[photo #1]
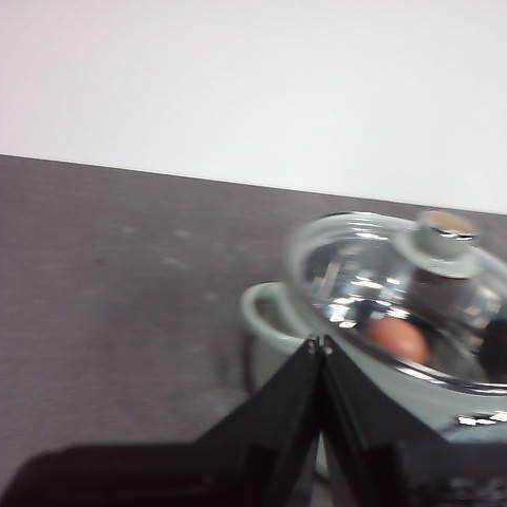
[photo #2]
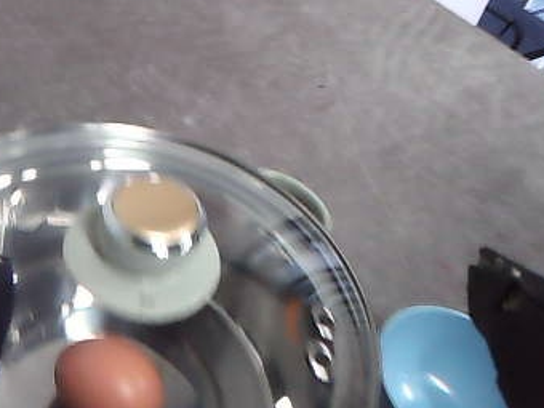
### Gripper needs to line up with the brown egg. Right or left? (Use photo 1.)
right

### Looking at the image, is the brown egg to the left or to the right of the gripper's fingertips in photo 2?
left

